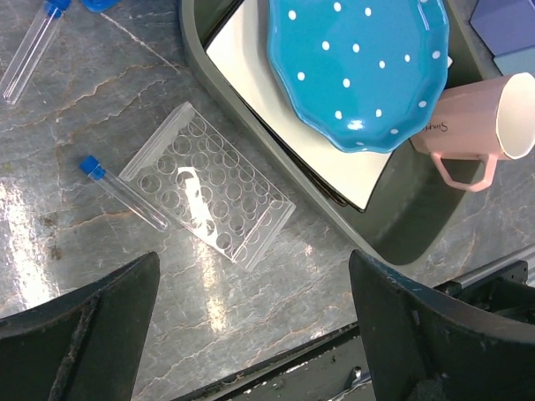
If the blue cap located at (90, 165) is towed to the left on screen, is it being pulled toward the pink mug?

no

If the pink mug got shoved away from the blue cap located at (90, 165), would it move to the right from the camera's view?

yes

